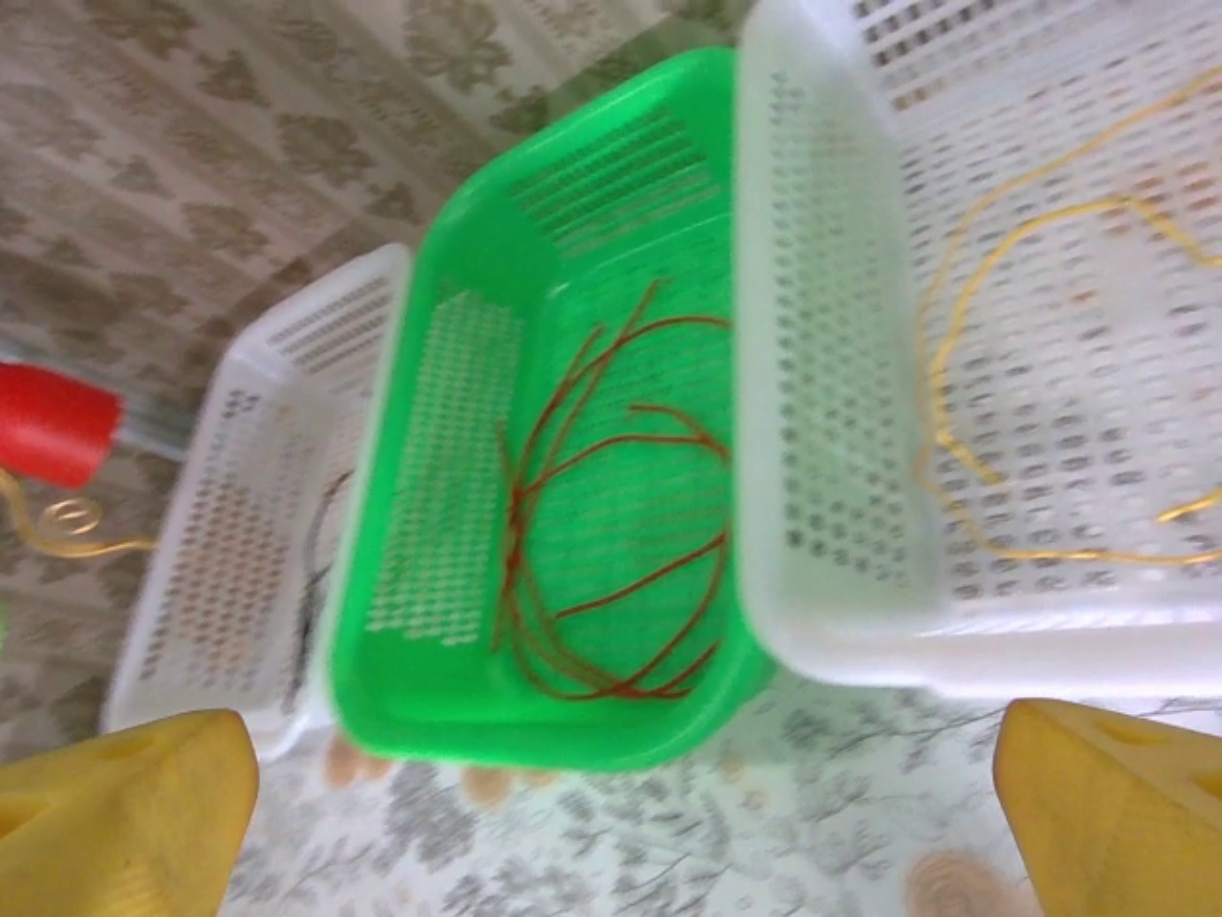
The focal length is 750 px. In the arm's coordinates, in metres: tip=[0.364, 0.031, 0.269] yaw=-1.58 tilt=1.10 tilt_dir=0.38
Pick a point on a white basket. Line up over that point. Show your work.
White basket: pixel (888, 109)
Spot straight below the gripper: (1041, 831)
Gap right in the image ≈ 0.029 m, ignoring height (the point only appears left of the landing spot because of the viewpoint)
Gap up in the image ≈ 0.350 m
Image right, in the arm's axes = (cos(yaw), sin(yaw)) = (cos(-1.58), sin(-1.58)) = (-0.009, -1.000)
Image up, in the arm's axes = (-sin(yaw), cos(yaw)) = (1.000, -0.009)
Move = gap right × image right + gap up × image up = 0.029 × (-0.009, -1.000) + 0.350 × (1.000, -0.009) = (0.350, -0.032) m
New position = tip + move = (0.364, 0.031) + (0.350, -0.032) = (0.714, -0.001) m
Length of the move = √(0.350² + (-0.032)²) = 0.351 m
Lined up before moving (within 0.02 m)? 0.351 ≥ 0.02, so no
